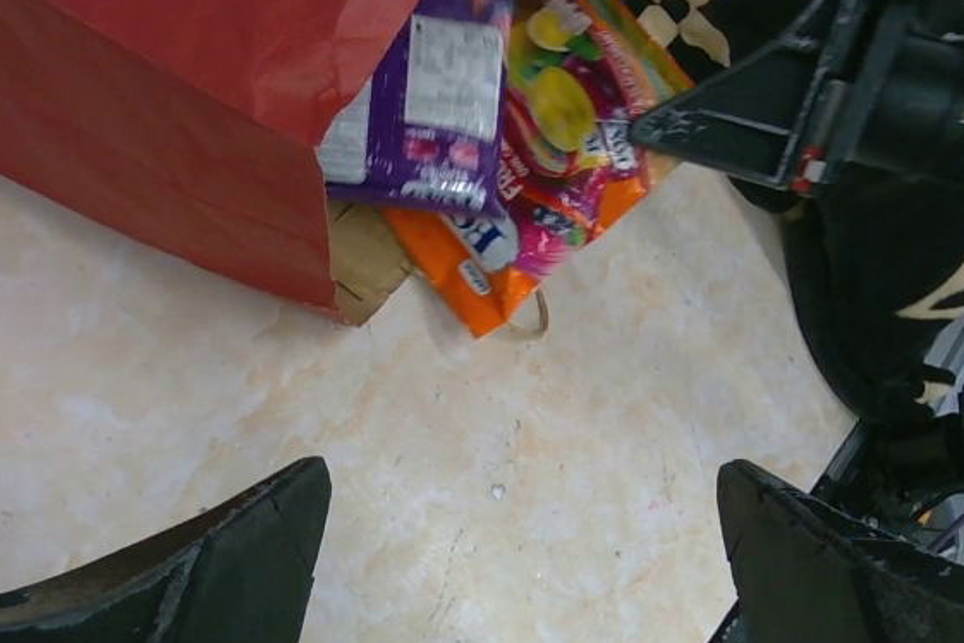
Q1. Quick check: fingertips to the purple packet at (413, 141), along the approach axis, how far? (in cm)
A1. about 23.8 cm

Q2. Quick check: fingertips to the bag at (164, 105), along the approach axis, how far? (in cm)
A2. about 10.2 cm

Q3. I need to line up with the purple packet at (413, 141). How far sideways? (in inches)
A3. left: 2.3 in

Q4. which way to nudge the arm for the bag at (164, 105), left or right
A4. left

